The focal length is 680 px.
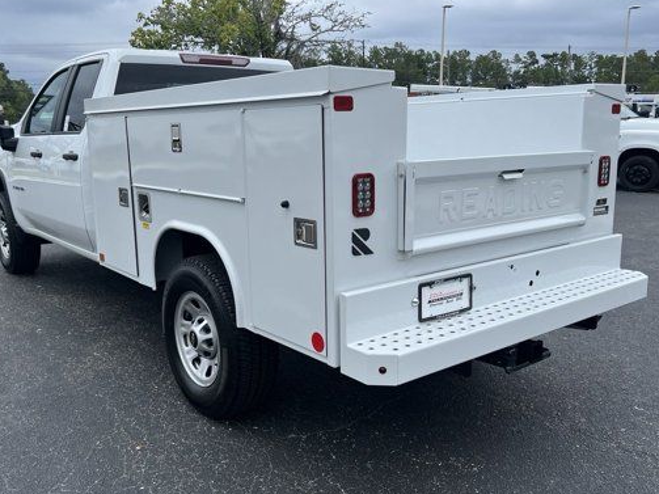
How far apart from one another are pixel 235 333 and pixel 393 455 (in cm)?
103

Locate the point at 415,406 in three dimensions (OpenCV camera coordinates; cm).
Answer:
(51, 95, 405)

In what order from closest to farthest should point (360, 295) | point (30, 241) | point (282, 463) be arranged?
point (360, 295) → point (282, 463) → point (30, 241)

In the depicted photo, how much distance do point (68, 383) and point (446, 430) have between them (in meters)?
2.44

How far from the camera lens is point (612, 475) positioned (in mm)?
3288

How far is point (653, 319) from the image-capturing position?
573cm

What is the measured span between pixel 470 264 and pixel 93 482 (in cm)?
211

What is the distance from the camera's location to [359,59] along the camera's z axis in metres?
40.7

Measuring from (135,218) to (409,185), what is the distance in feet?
6.96

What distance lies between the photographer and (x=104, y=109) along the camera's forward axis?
451 cm

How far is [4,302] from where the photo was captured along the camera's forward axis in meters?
6.32

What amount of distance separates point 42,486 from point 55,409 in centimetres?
89

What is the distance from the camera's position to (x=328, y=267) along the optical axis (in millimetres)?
2821

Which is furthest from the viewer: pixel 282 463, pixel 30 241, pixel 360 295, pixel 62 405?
pixel 30 241

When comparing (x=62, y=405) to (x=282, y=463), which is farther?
(x=62, y=405)

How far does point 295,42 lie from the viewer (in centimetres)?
2273

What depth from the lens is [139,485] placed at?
10.6 feet

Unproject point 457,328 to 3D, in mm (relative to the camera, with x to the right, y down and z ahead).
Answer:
(576, 365, 3059)

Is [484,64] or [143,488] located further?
[484,64]

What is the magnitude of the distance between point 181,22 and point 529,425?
67.1ft

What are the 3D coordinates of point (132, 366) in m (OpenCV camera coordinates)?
(-1.36, 0.83, 4.72)

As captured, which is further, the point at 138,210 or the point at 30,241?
the point at 30,241

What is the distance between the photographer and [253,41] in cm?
2163
